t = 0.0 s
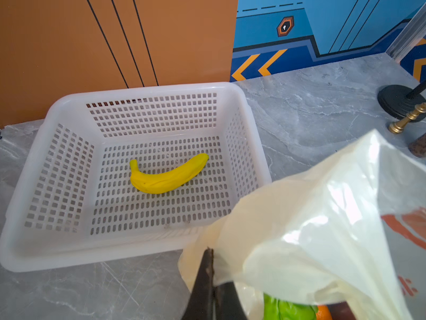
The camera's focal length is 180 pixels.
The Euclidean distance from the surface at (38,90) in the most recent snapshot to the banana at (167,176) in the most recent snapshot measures 354 mm.
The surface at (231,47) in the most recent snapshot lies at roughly 442 mm from the camera.
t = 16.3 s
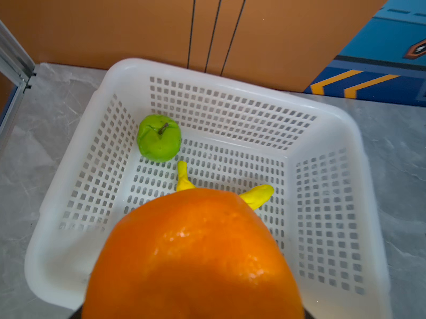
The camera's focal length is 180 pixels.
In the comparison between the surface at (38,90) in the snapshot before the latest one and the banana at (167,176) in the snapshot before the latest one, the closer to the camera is the banana at (167,176) in the snapshot before the latest one.
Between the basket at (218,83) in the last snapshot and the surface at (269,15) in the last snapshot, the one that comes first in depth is the basket at (218,83) in the last snapshot.
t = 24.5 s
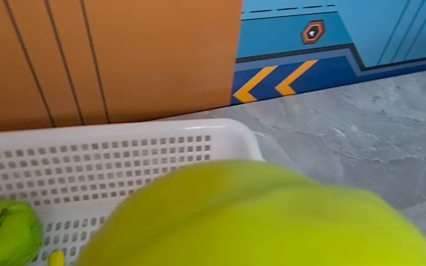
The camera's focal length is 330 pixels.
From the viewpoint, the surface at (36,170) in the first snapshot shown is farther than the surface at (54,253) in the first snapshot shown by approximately 37 mm.
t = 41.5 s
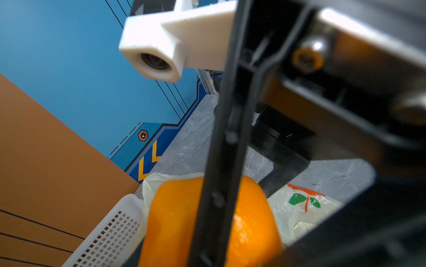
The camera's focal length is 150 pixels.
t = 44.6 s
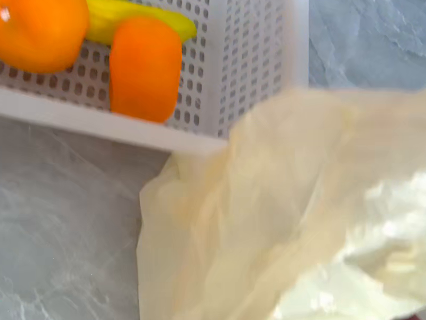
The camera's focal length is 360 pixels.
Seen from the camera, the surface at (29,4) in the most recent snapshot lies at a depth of 254 mm.
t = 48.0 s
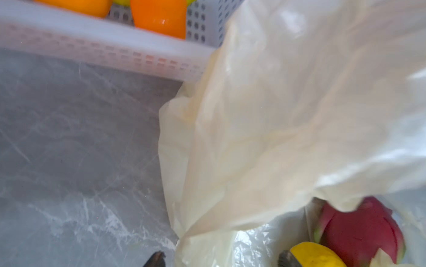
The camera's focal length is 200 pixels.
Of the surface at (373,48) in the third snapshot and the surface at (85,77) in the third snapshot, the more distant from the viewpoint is the surface at (373,48) in the third snapshot.
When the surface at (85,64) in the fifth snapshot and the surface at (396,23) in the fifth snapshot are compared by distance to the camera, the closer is the surface at (85,64) in the fifth snapshot.
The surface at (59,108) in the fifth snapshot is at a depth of 200 mm.
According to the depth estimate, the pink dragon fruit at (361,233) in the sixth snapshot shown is 223 mm from the camera.
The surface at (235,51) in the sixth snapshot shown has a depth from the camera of 90 mm.
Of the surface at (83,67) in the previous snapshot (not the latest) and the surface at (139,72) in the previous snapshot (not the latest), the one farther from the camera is the surface at (83,67) in the previous snapshot (not the latest).
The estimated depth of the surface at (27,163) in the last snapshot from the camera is 193 mm.
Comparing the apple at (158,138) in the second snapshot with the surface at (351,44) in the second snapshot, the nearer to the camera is the apple at (158,138) in the second snapshot.
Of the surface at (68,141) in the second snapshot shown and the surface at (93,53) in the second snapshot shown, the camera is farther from the surface at (93,53) in the second snapshot shown.
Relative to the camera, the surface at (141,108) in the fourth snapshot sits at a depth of 588 mm.
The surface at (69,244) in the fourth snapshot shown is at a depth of 431 mm.
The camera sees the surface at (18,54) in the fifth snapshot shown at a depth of 258 mm.
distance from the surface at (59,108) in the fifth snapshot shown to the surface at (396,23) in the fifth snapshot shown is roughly 490 mm
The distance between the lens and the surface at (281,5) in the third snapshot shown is 485 mm.
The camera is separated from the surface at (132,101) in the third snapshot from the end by 560 mm.
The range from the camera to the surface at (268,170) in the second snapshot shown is 335 mm.
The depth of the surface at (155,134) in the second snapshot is 243 mm.
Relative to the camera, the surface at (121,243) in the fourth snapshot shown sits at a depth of 405 mm.
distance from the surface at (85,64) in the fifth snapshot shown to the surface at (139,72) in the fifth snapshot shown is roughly 74 mm
